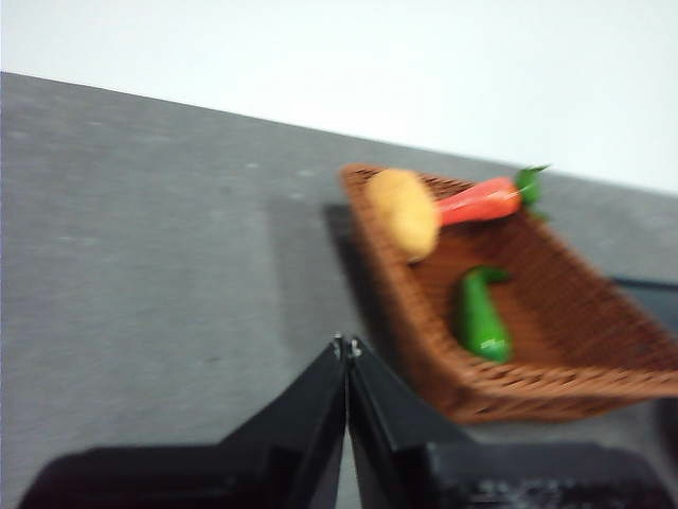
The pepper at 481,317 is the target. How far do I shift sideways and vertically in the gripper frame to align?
0.093m right, then 0.085m down
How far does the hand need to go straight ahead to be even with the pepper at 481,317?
Approximately 0.182m
